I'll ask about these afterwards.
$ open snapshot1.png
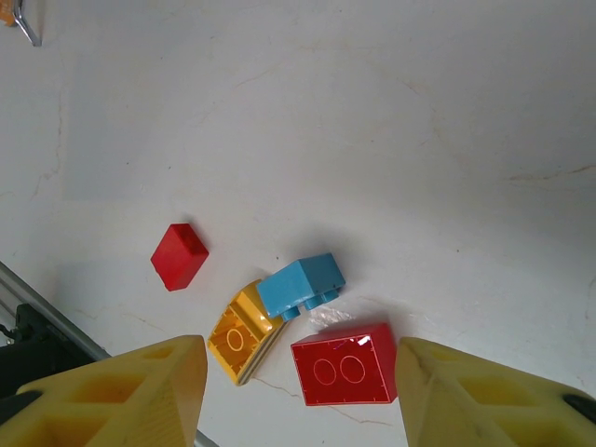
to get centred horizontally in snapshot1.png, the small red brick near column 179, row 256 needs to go right.
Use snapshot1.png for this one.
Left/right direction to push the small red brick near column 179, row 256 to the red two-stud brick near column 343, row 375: right.
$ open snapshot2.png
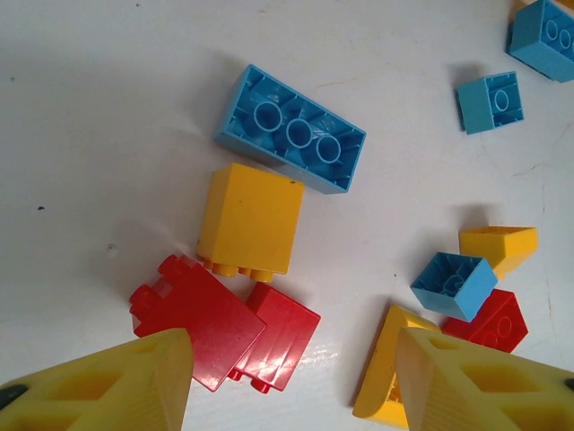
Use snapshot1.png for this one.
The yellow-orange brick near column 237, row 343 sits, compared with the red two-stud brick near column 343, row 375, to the left in the photo.
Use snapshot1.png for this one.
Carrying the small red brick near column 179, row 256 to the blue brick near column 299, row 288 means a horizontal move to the right in the frame.
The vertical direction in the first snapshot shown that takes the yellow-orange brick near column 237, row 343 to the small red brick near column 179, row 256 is up.
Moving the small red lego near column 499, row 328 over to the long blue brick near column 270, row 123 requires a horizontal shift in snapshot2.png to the left.
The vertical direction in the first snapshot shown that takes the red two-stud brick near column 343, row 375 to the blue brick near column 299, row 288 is up.
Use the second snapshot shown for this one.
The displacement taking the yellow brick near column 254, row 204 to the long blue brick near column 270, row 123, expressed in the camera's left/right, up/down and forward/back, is 5 millimeters right, 36 millimeters up and 19 millimeters forward.
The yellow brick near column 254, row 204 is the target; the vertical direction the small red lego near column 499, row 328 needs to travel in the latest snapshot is up.
